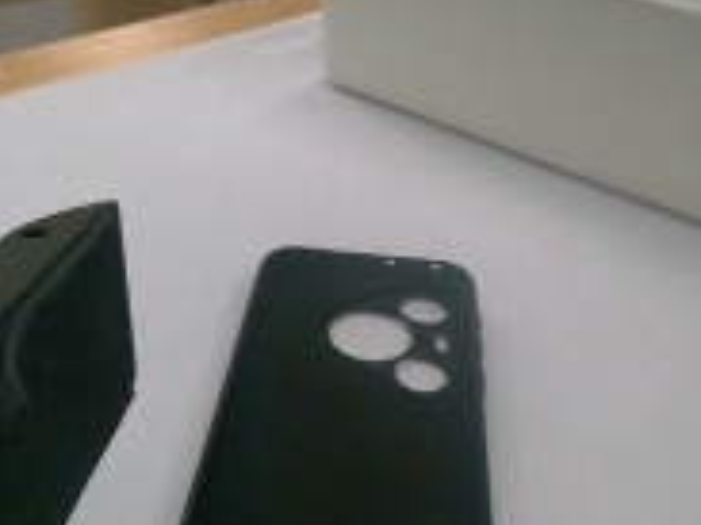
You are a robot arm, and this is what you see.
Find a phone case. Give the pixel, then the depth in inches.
[335, 500], 8.9 inches

